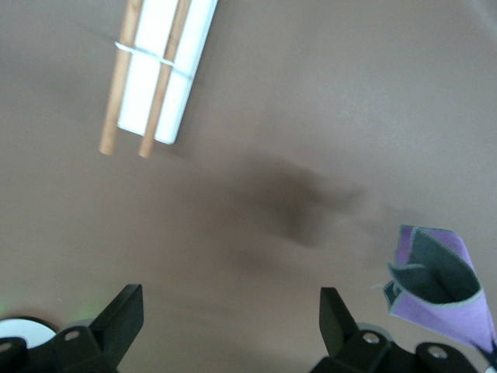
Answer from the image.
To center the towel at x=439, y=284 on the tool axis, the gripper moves 22.9 centimeters to the right and 6.3 centimeters down.
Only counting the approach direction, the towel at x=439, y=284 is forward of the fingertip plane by 17.9 centimeters.
